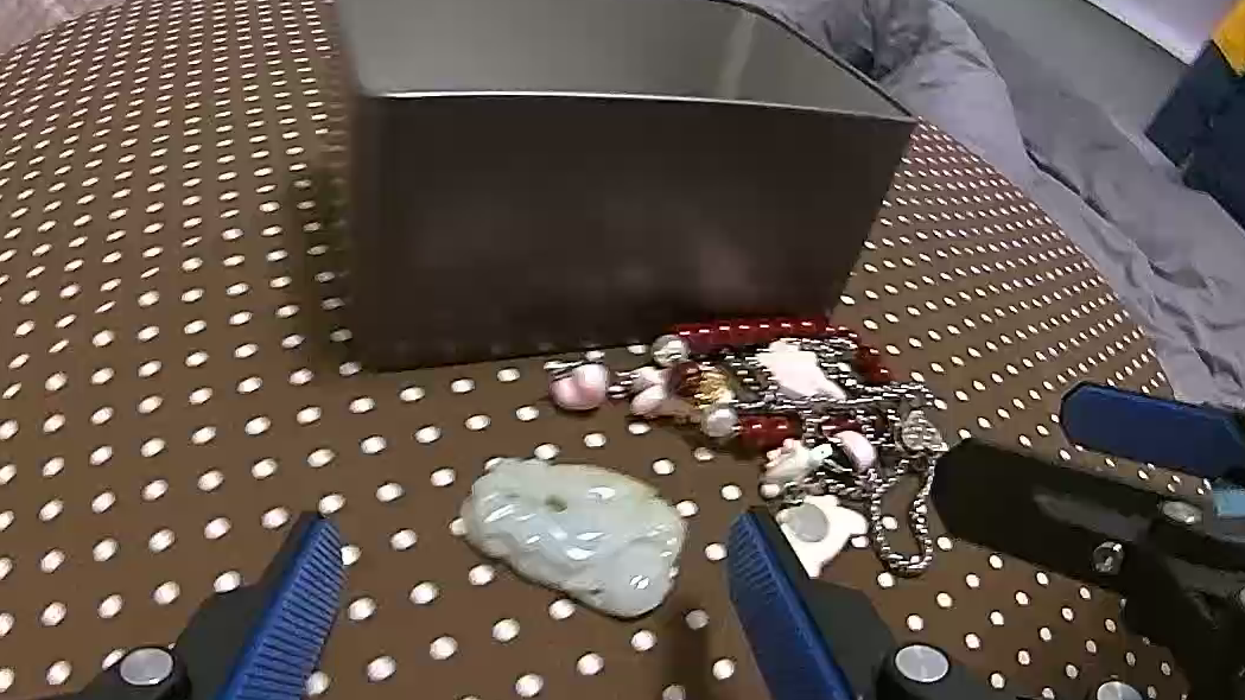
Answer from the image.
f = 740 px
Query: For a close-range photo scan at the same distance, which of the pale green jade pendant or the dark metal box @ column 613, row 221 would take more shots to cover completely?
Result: the dark metal box
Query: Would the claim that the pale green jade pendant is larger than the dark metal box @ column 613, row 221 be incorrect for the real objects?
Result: yes
